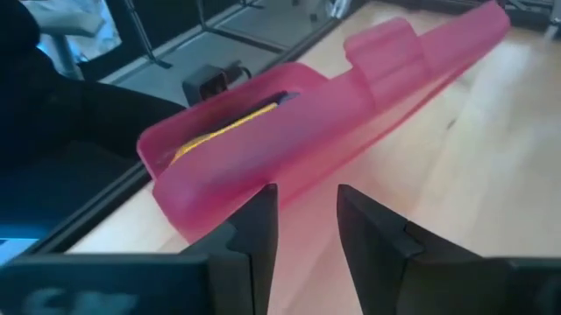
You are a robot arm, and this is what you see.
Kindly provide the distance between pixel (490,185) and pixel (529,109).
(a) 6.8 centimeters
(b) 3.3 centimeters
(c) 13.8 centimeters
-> (c)
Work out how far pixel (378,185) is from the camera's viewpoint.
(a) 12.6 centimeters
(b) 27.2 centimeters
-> (b)
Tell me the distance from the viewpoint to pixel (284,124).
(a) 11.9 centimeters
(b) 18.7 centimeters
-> (a)
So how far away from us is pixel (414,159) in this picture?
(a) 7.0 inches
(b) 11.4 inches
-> (b)
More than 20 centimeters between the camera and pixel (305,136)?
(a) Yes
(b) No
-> (b)
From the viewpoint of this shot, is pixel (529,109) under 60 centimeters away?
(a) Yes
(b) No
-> (a)
